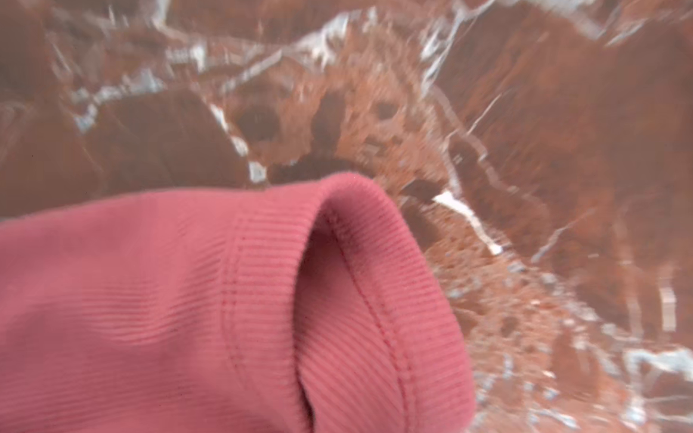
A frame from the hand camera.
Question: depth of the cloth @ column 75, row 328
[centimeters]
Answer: 10.5

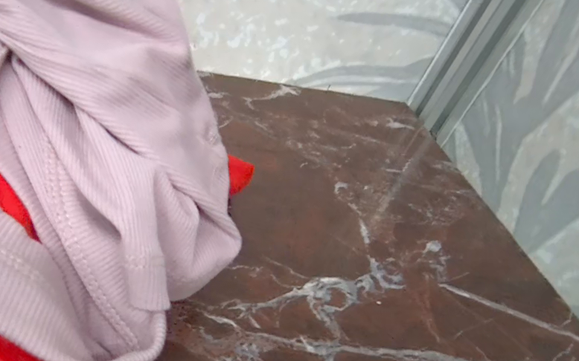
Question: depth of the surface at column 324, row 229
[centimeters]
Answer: 32.1

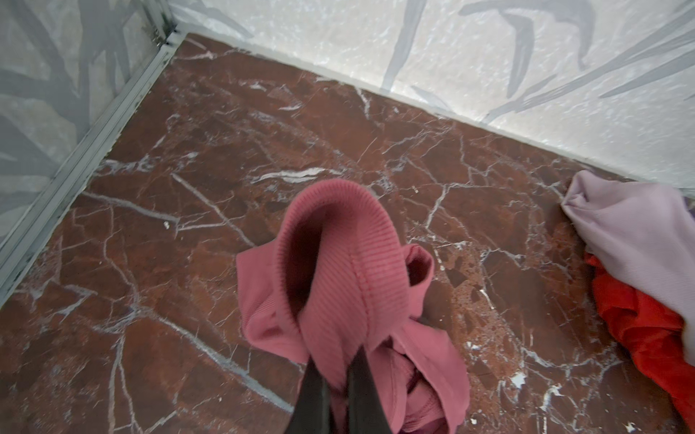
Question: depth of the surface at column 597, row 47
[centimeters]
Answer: 34.4

